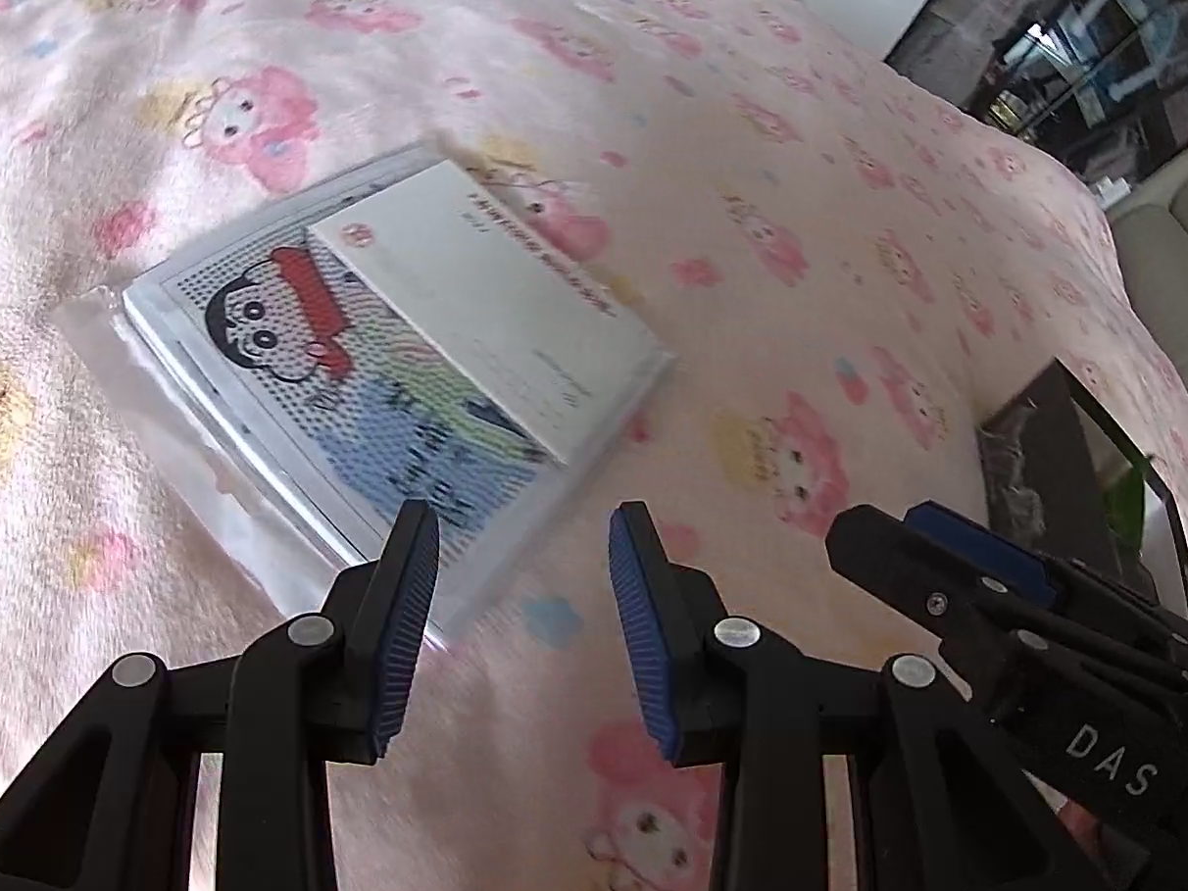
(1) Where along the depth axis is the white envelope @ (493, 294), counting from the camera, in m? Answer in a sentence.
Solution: From the viewpoint of this photo, the white envelope @ (493, 294) is 0.250 m away.
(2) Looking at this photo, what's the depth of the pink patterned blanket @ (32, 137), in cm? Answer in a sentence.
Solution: The distance from the camera to the pink patterned blanket @ (32, 137) is 20.2 cm.
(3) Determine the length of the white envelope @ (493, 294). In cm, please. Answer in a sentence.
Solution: The overall length of the white envelope @ (493, 294) works out to 14.7 cm.
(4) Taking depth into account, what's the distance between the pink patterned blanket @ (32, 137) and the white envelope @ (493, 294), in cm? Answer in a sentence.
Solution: The direct distance between the pink patterned blanket @ (32, 137) and the white envelope @ (493, 294) works out to 24.0 cm.
